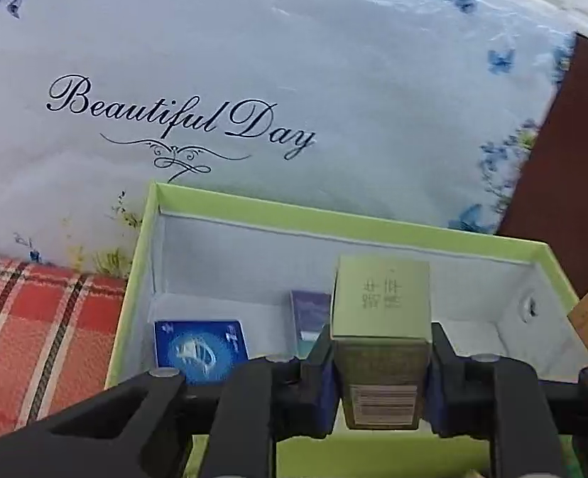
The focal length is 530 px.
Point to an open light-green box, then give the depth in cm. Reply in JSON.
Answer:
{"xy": [319, 215], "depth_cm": 32.7}

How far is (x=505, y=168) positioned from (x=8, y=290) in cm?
36.1

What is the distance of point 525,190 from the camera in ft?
1.188

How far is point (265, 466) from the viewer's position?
0.069m

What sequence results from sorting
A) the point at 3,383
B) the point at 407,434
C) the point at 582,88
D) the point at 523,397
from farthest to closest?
the point at 582,88 → the point at 3,383 → the point at 407,434 → the point at 523,397

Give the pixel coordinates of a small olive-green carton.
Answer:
(383, 316)

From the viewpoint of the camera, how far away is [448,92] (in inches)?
12.31

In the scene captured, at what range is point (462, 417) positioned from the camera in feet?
0.315

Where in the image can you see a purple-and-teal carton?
(312, 312)

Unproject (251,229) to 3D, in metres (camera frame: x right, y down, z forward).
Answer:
(-0.026, -0.006, 0.330)

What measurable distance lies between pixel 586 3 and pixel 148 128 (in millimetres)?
308

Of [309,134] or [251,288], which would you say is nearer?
[309,134]

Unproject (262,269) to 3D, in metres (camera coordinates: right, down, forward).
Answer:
(-0.021, 0.020, 0.351)

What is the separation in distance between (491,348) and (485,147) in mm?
155

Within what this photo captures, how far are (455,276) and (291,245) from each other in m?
0.122

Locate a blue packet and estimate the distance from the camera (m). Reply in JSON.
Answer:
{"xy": [200, 346], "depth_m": 0.315}

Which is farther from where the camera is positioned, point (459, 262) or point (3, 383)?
point (459, 262)

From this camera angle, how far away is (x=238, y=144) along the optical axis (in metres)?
0.325

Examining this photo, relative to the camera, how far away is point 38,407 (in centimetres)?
26.8

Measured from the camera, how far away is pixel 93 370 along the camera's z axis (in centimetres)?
30.0

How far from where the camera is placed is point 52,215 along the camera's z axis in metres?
0.349
